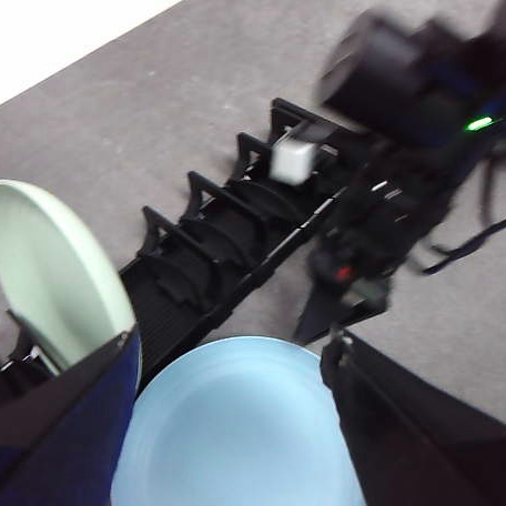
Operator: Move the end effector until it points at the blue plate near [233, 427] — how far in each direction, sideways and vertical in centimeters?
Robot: To center the blue plate near [233, 427] on the tool axis, the gripper moves 0 cm to the left and 22 cm down.
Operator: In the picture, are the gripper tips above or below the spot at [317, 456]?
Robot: The gripper tips appear above the spot at [317, 456] in the picture.
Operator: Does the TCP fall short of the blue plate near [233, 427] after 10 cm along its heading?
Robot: yes
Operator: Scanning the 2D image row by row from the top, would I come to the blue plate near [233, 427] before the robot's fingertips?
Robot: No.
